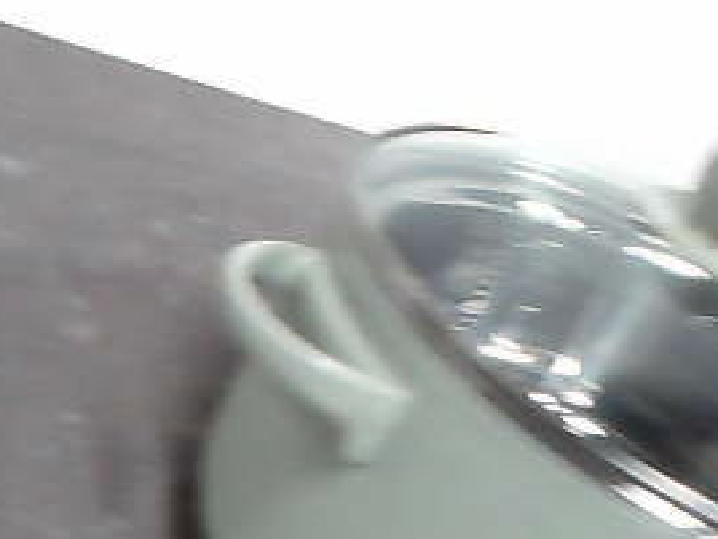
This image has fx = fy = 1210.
I'm trying to figure out how much farther back the spot at (288, 97) is than the spot at (381, 285). Any idea? Roughly is fine.
about 21 inches
I'm trying to figure out how much farther back the spot at (657, 164) is than the spot at (223, 529). Any idea? Roughly is fine.
about 24 inches
I'm trying to figure out how much farther back the spot at (470, 33) is than the spot at (617, 534). Any idea? Roughly is fine.
about 23 inches
Would you say the spot at (697, 116) sits under 20 inches away from the camera?
nope
Give the 3D distance separating the spot at (470, 33) and the spot at (381, 285). Roughly is fine.
about 23 inches
The spot at (223, 529) from the spot at (657, 164), distance? Roughly is fine.
about 27 inches
